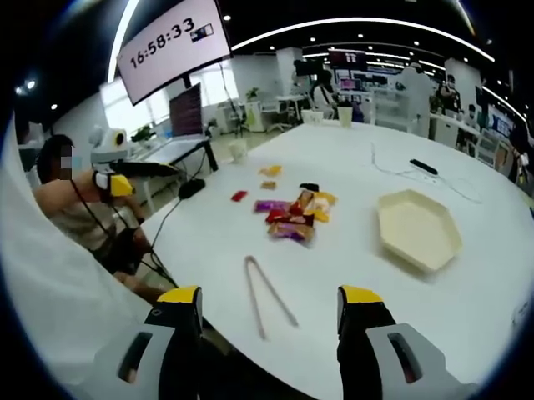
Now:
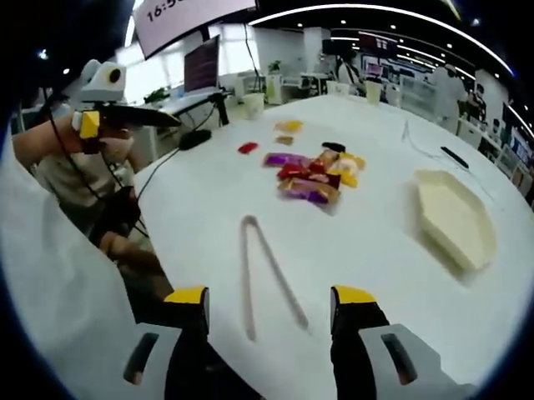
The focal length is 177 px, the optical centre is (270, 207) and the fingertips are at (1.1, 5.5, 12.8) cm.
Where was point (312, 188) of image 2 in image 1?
[292, 230]
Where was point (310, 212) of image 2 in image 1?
[293, 248]
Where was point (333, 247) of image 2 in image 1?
[312, 272]
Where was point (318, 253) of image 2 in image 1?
[301, 278]
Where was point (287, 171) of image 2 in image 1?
[273, 216]
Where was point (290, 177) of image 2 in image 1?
[275, 222]
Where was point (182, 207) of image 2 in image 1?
[195, 252]
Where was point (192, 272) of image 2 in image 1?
[213, 302]
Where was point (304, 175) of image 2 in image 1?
[285, 218]
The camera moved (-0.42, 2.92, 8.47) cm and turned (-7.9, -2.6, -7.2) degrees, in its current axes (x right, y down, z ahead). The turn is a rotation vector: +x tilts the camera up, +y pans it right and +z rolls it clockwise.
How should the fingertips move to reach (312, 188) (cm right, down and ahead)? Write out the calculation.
In image 1: (292, 230)
Lens distortion: small
Without the rotation = (292, 230) rotated by (7.9, 2.6, 7.2) degrees = (298, 209)
Parallax in y = 209 - 188 = 21 px
Pixels from centre = 209 - 207 = 2 px
Depth = (focal length * move down - pixels from centre * move ahead) / parallax = (177 * 2.92 - 2 * 8.47) / 21 = (516.84 - 16.94) / 21 = 499.9 / 21 = 23.8 cm
Right of the camera ~ 5.8 cm
Down from the camera ~ -2.5 cm
From the fingertips = (right, down, depth) - fingertips = (5.8, -2.5, 23.8) - (1.1, 5.5, 12.8) = (4.7, -8.0, 11.0) cm
Is that point where the fingertips would close? no
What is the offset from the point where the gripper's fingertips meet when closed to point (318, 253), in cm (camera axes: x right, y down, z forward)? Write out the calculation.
In image 1: (301, 278)
Lens distortion: too large to triangulate
Estimated depth ~ 18.3 cm
Right of the camera ~ 5.2 cm
Down from the camera ~ 5.1 cm
From the fingertips = (right, down, depth) - fingertips = (5.2, 5.1, 18.3) - (1.1, 5.5, 12.8) = (4.1, -0.4, 5.5) cm
Is that point where the fingertips would close? no
